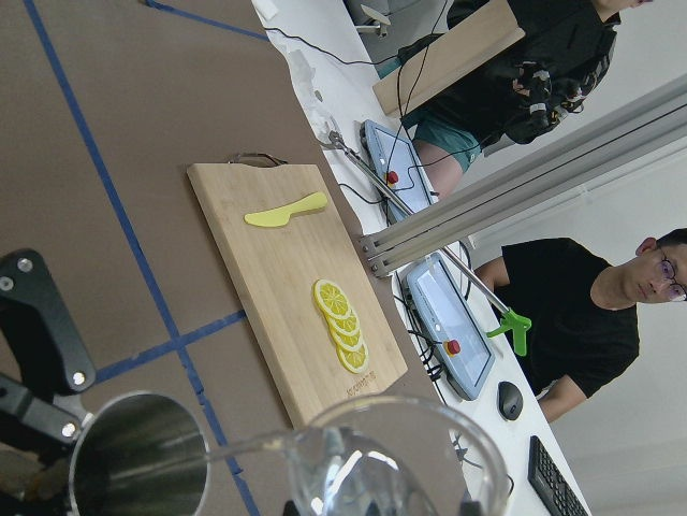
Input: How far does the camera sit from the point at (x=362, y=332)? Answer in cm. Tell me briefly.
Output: The point at (x=362, y=332) is at a depth of 65.7 centimetres.
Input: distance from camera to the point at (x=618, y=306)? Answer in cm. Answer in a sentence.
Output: The image puts the point at (x=618, y=306) at a depth of 150.5 centimetres.
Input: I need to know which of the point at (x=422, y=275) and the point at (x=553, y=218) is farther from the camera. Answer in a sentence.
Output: For the point at (x=422, y=275) versus the point at (x=553, y=218), the deeper object is the point at (x=553, y=218).
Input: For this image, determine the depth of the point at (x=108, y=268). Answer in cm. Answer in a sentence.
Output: Relative to the camera, the point at (x=108, y=268) sits at a depth of 43.1 centimetres.
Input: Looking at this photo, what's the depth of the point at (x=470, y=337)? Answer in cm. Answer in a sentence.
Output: Relative to the camera, the point at (x=470, y=337) sits at a depth of 115.4 centimetres.
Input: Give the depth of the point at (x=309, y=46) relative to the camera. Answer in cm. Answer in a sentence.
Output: The estimated depth of the point at (x=309, y=46) from the camera is 117.1 centimetres.
